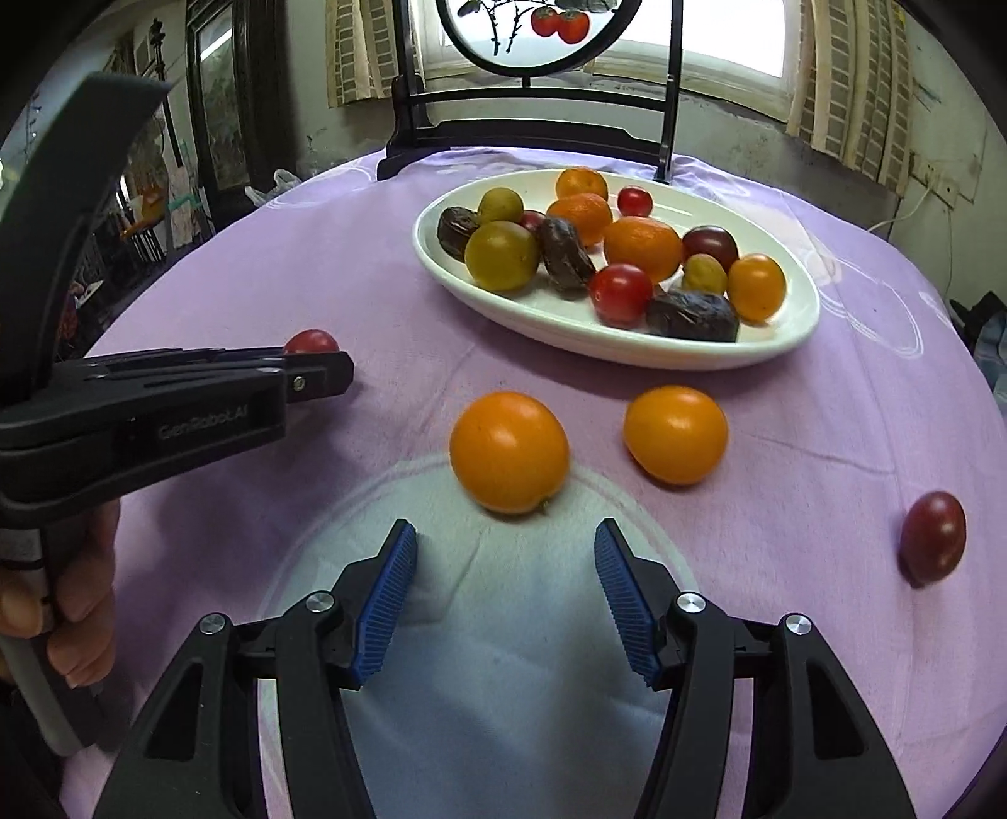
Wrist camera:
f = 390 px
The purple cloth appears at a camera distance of 13 cm.
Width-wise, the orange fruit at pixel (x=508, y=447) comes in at 4 cm.
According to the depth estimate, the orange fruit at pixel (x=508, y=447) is 11 cm from the camera.
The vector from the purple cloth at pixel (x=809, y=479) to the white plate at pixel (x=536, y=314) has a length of 14 cm.
